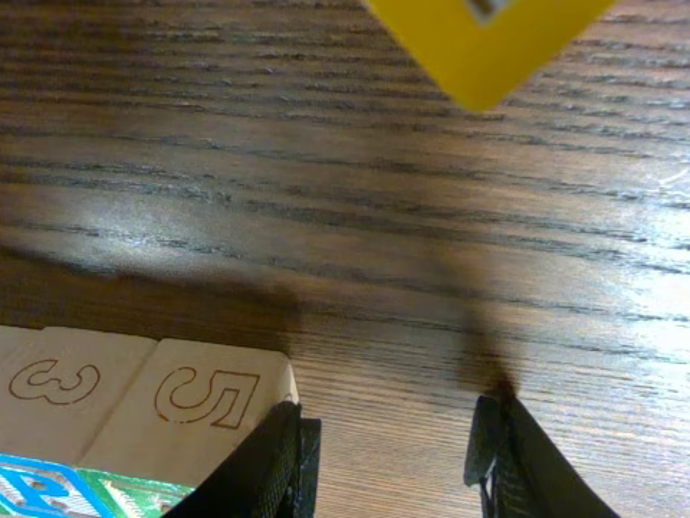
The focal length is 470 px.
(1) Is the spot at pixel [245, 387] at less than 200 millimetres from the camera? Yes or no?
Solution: yes
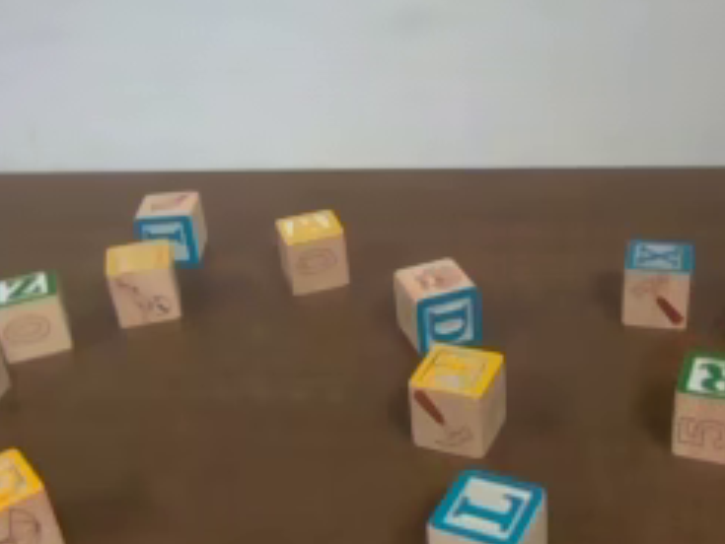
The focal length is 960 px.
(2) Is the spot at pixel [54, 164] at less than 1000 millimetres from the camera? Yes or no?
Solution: yes
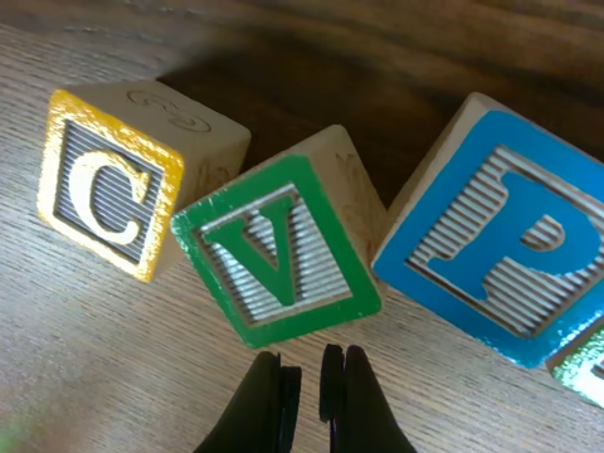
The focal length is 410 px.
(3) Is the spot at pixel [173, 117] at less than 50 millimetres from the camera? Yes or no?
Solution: no
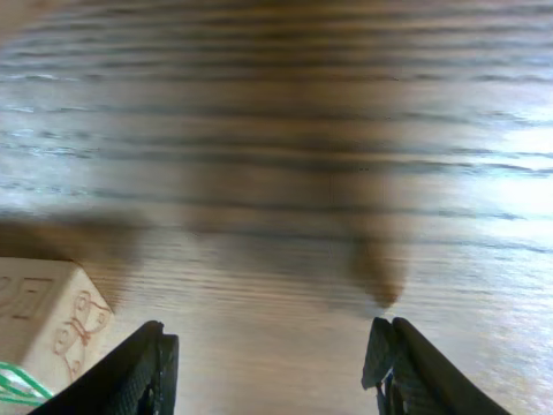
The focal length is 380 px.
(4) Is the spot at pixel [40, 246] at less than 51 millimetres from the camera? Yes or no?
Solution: no
